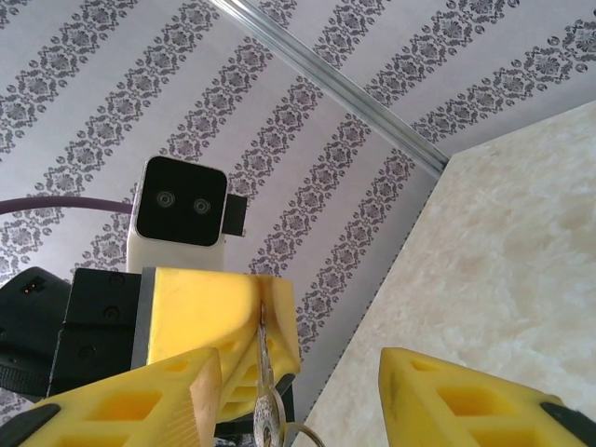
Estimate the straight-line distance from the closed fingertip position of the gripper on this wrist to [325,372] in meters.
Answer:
0.729

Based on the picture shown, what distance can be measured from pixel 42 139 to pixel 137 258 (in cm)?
64.2

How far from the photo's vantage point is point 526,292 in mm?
415

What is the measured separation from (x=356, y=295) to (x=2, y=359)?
0.673m

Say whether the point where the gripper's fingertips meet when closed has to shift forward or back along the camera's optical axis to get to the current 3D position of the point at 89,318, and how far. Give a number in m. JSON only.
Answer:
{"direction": "forward", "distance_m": 0.056}

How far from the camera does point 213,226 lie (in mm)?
192

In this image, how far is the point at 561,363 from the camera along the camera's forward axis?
1.100 ft

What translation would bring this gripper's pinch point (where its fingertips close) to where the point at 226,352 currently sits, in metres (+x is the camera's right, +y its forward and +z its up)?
(-0.021, 0.011, 0.000)

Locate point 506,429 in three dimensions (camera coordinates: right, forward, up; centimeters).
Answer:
(3.3, 5.8, -3.2)

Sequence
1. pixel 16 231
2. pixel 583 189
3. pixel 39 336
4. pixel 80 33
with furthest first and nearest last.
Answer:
pixel 80 33
pixel 16 231
pixel 583 189
pixel 39 336

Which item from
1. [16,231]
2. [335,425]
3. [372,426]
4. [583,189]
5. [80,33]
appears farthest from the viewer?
[80,33]

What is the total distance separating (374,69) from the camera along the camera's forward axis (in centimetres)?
72.7

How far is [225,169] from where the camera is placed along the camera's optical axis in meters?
0.746

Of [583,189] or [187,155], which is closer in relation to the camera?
[583,189]

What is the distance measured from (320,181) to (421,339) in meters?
0.397

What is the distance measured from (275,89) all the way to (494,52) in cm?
41.9

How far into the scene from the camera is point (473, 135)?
72.6 cm

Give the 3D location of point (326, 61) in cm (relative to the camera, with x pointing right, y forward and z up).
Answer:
(6.1, 78.7, 35.7)

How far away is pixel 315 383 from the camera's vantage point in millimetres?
761

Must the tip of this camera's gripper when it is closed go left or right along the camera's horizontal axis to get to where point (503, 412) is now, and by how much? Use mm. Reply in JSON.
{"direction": "right", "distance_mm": 36}

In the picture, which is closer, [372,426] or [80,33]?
[372,426]

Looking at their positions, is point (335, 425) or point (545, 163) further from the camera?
point (335, 425)

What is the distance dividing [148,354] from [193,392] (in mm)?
45

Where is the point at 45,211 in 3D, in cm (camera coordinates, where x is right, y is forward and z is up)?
(-45.5, 65.2, 2.8)

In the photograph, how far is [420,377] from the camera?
7.3 cm

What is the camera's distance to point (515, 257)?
462 mm

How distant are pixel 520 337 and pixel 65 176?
2.467 ft
